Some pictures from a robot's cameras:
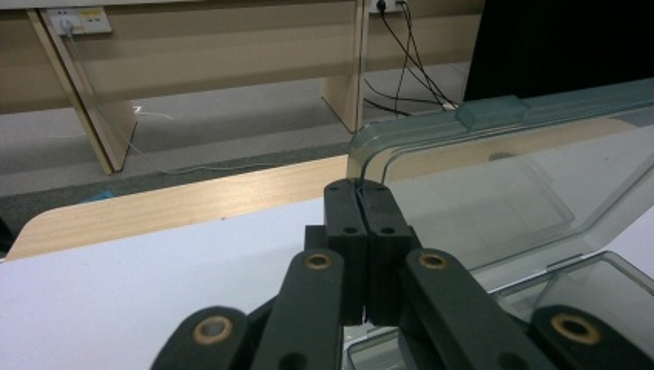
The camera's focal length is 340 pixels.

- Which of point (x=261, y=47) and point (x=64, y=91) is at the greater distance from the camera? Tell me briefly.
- Point (x=261, y=47) is further away.
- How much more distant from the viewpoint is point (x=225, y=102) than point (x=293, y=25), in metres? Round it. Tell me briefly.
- That's about 0.3 m.
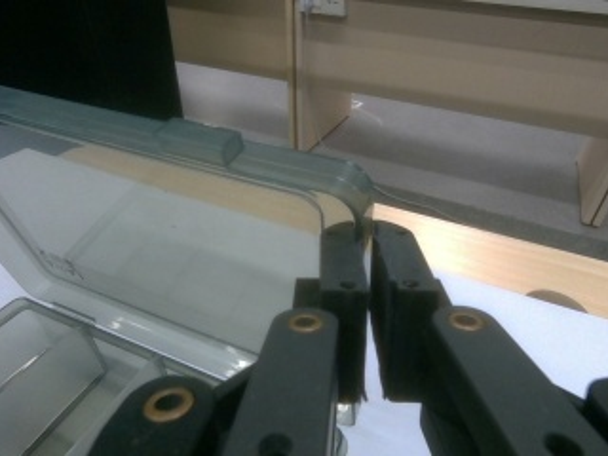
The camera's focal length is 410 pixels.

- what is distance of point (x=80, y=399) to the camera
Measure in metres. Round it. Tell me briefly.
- It's 0.2 m away.
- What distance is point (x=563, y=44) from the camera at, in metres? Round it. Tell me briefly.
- 1.2 m, roughly.
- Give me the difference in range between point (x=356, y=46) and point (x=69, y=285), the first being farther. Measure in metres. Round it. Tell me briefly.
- Point (x=356, y=46) sits 1.2 m further back.
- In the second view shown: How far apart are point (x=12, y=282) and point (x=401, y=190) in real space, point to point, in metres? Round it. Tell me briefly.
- Close to 1.5 m.
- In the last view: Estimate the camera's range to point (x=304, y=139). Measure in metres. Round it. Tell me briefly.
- Estimated at 1.9 m.
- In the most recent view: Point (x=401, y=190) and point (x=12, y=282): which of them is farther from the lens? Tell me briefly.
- Point (x=401, y=190) is further.
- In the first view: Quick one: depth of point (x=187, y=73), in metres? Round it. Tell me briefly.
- 1.3 m or so.
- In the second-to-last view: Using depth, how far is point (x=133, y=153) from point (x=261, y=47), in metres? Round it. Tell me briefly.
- 0.7 m or so.
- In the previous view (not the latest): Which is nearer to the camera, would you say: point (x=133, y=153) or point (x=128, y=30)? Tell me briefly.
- It's point (x=128, y=30).
